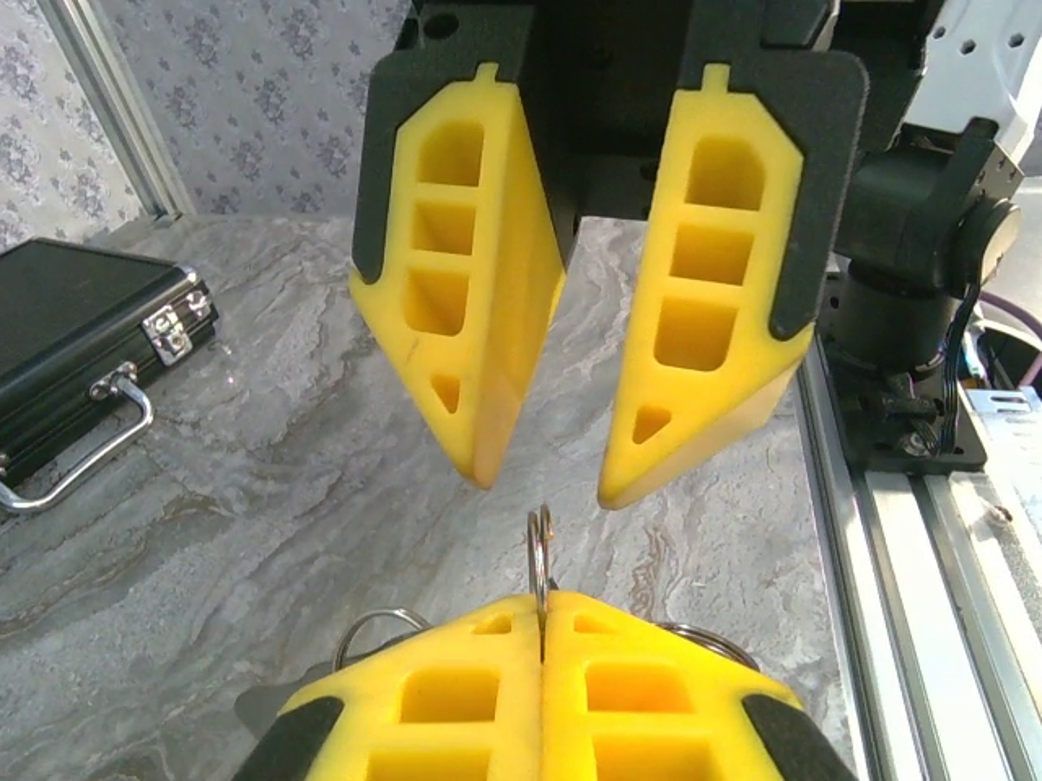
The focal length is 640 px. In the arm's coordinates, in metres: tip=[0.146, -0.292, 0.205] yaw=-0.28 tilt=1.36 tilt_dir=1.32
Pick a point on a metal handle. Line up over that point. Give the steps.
Metal handle: pixel (118, 383)
Where the gripper would land: below the image
Gap right in the image ≈ -0.306 m
Gap up in the image ≈ 0.292 m
Image right, in the arm's axes = (cos(yaw), sin(yaw)) = (cos(-0.28), sin(-0.28)) = (0.961, -0.276)
Image up, in the arm's axes = (-sin(yaw), cos(yaw)) = (0.276, 0.961)
Move = gap right * image right + gap up * image up = -0.306 * (0.961, -0.276) + 0.292 * (0.276, 0.961) = (-0.213, 0.365) m
Goal = tip + move = (0.146, -0.292) + (-0.213, 0.365) = (-0.067, 0.073) m
Length of the move = sqrt((-0.213)^2 + 0.365^2) = 0.423 m
Lined up before moving (within 0.02 m)? 0.423 >= 0.02, so no
